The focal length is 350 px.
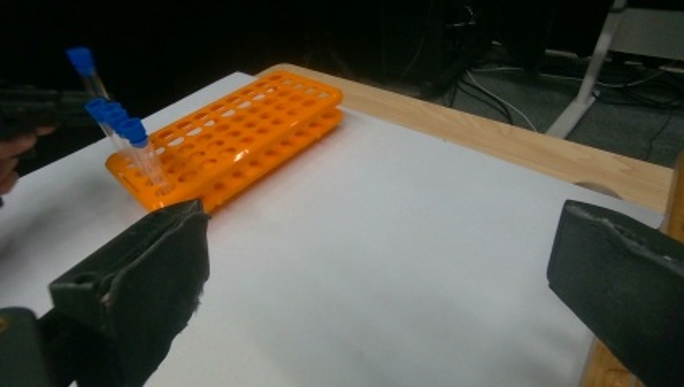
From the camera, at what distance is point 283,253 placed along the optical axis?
0.30 m

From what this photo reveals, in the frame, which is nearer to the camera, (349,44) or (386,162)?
(386,162)

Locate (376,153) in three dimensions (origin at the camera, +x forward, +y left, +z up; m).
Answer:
(0.392, -0.040, 0.043)

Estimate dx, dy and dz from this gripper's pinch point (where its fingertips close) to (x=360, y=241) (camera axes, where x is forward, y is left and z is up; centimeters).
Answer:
(19.2, -0.8, -3.5)

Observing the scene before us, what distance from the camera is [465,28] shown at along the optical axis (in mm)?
1655

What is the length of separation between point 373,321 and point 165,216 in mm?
203

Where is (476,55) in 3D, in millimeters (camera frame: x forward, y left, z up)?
(1864, -724, 733)

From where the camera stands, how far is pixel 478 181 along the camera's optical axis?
0.34m

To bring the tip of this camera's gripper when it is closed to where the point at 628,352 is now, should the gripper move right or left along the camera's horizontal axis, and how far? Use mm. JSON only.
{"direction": "right", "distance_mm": 47}

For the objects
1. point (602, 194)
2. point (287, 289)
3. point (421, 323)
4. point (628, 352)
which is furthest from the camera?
point (602, 194)

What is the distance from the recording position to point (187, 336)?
258mm

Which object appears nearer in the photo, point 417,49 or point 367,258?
point 367,258

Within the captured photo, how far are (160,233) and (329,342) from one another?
0.20 metres

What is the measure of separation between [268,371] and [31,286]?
0.802ft

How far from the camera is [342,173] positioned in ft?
1.23

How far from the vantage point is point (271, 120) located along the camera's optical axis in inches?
14.98

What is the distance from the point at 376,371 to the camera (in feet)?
0.74

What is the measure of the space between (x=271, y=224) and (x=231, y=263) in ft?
0.17

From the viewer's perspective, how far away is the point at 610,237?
0.228ft

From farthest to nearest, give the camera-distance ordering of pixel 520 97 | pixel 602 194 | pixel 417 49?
pixel 520 97 > pixel 417 49 > pixel 602 194

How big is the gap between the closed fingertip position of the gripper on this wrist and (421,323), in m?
0.16

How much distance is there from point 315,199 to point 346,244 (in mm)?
66

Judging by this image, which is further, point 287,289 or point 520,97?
point 520,97

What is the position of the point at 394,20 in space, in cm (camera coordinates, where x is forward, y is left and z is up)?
(142.1, -21.7, 70.3)

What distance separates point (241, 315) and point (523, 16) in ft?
5.76

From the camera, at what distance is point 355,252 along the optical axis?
29.6cm

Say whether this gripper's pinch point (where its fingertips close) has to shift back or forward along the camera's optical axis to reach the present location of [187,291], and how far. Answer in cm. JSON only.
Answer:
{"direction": "back", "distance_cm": 3.5}
